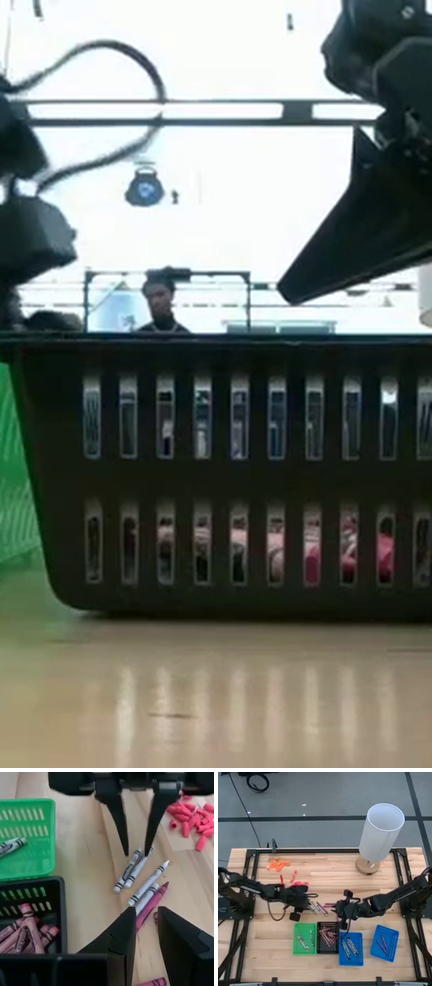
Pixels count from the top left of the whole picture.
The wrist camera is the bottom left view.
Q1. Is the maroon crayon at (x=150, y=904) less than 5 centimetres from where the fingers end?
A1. No

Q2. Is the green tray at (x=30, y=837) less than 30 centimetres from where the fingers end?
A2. Yes

